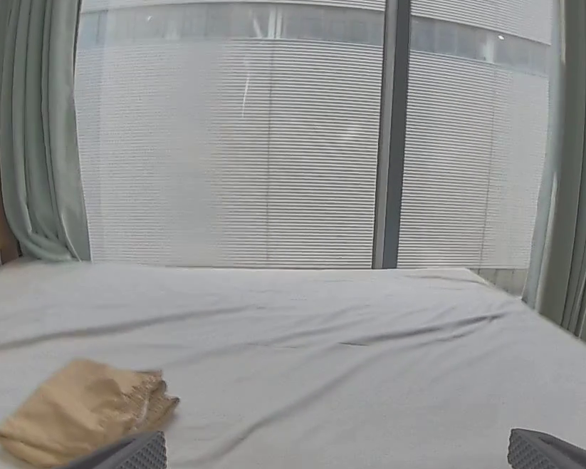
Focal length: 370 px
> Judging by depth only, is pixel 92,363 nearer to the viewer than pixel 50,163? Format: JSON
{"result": true}
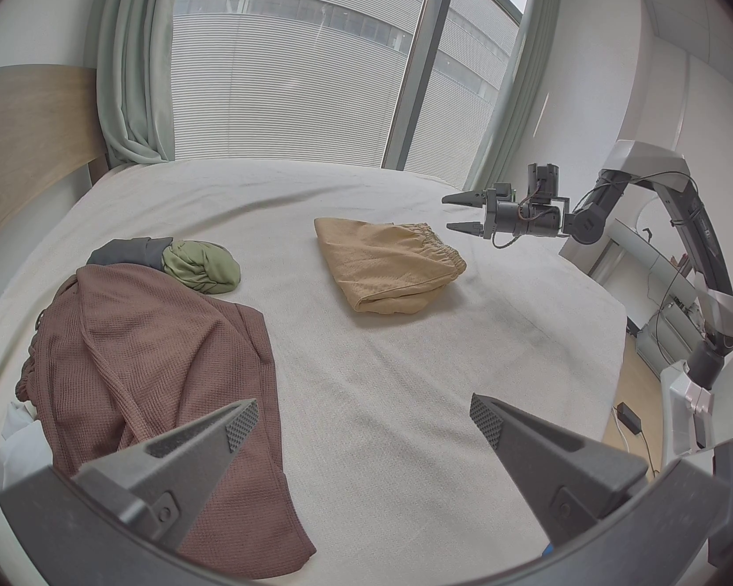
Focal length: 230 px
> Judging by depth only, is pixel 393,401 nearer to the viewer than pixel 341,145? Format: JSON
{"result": true}
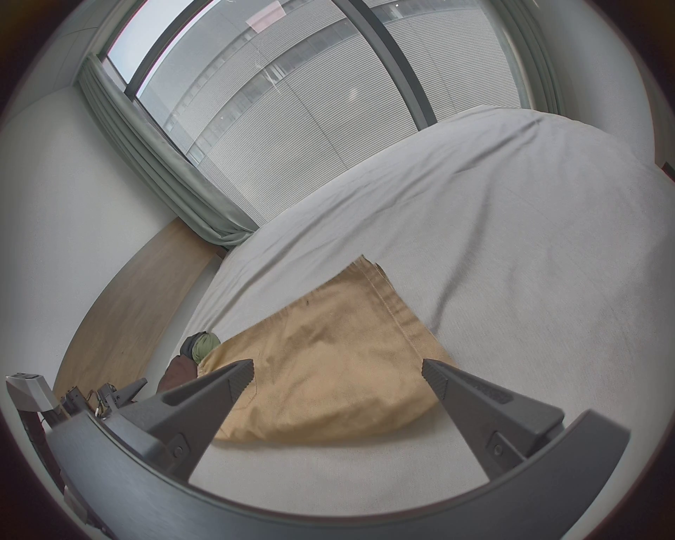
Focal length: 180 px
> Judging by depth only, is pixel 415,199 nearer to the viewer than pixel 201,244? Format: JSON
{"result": true}
